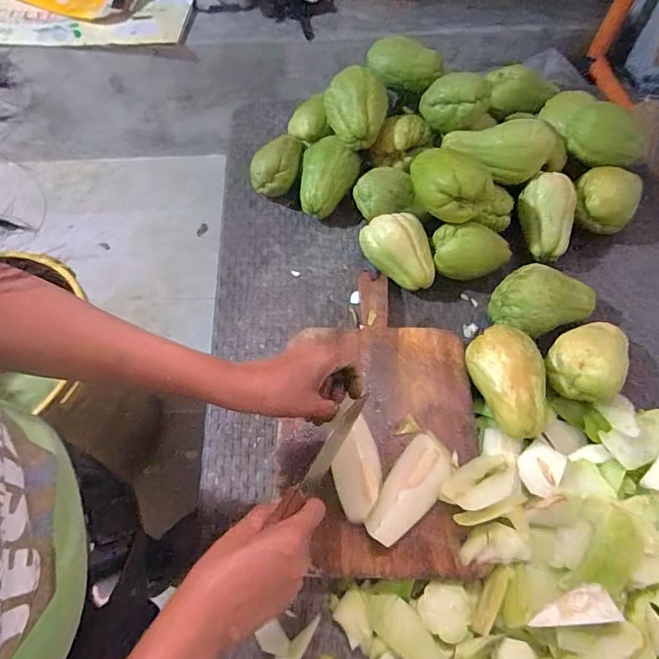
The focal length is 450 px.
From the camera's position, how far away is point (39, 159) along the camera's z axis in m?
1.77

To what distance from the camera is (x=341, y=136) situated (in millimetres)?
678

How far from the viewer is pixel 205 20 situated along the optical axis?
5.116 ft

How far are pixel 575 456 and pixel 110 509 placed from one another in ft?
1.69

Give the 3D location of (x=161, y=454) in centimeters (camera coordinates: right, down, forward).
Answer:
(-47.5, 35.3, 126.2)

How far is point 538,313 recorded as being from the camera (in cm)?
56.1

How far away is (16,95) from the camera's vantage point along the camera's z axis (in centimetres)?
163.1

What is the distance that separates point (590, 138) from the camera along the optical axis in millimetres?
668

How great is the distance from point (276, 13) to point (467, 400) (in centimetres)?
160.7

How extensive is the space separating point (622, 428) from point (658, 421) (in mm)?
49

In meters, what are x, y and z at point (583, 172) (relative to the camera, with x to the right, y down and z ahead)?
(0.394, -0.244, 0.693)

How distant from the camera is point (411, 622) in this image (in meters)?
0.44

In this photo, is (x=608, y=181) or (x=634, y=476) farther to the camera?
(x=608, y=181)

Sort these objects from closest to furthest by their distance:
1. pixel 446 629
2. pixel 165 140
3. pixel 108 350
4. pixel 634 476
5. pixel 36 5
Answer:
pixel 108 350, pixel 446 629, pixel 634 476, pixel 36 5, pixel 165 140

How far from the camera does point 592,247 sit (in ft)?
2.32

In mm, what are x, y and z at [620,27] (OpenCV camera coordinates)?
(951, -987, 1457)

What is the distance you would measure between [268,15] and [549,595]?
182.1 centimetres

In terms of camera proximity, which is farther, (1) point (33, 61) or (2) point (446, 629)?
(1) point (33, 61)

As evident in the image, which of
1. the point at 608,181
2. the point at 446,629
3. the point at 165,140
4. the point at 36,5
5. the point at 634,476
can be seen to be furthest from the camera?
the point at 165,140

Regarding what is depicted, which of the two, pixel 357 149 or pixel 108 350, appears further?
pixel 357 149

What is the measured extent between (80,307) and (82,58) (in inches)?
64.60

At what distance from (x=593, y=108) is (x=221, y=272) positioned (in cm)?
60.7

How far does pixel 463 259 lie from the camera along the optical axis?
0.62 meters
